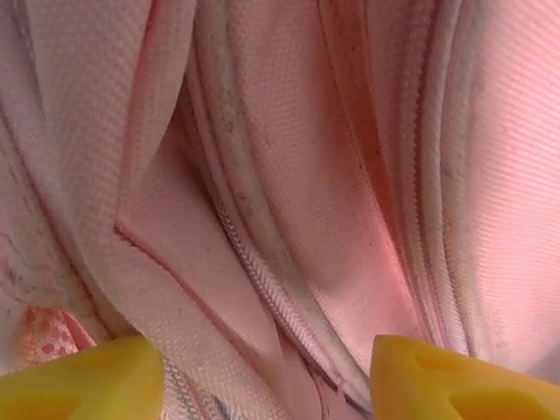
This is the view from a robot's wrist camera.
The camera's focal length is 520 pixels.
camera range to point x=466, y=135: 9.1 centimetres
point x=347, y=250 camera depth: 10.4 centimetres
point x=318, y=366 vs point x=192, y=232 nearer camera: point x=192, y=232
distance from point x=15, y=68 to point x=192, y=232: 3.7 centimetres
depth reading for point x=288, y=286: 9.8 centimetres
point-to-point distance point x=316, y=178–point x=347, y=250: 1.7 centimetres
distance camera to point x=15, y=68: 7.0 centimetres
